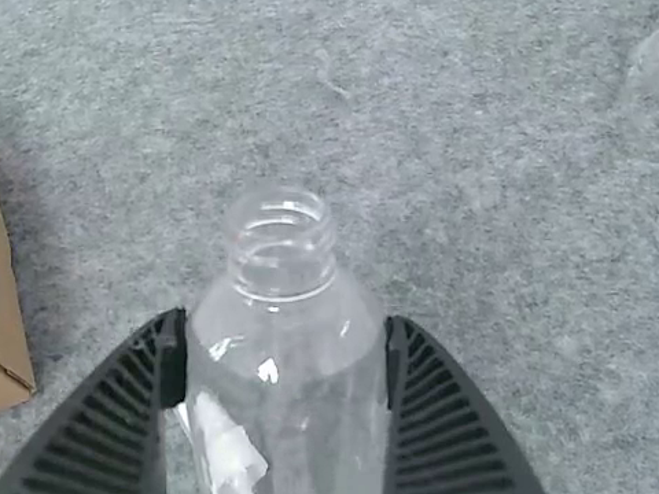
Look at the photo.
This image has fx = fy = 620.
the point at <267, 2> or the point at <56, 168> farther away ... the point at <267, 2>
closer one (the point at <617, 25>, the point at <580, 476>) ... the point at <580, 476>
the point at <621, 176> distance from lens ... 0.351 metres
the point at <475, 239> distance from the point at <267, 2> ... 0.245 metres
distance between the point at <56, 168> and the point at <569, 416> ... 0.300 metres
